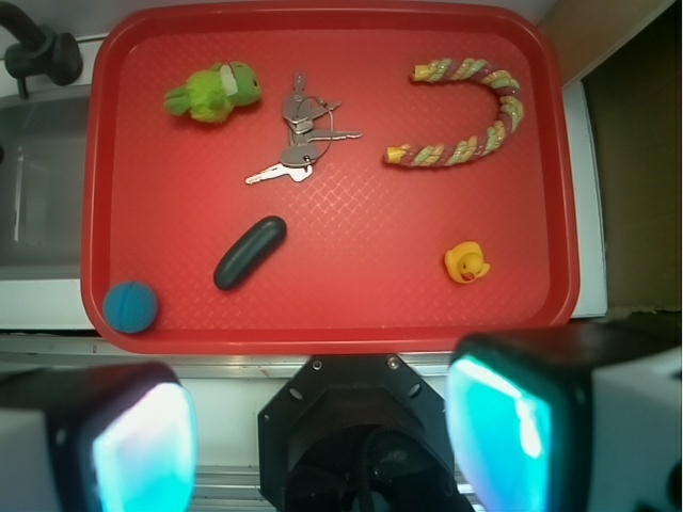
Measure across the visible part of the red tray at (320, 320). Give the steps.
True size ≈ 41.7 cm
Edges: (85, 177), (570, 177)
Size in pixels = 570 − 85 = 485 px
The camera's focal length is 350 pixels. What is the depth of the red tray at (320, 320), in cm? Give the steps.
Depth = focal length × true size ÷ size in pixels = 350 × 41.7 ÷ 485 = 30.1 cm
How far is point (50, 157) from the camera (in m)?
0.30
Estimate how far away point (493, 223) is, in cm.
30.4
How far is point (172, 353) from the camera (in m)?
0.28
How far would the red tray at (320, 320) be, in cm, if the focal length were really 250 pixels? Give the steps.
Depth = focal length × true size ÷ size in pixels = 250 × 41.7 ÷ 485 = 21.5 cm
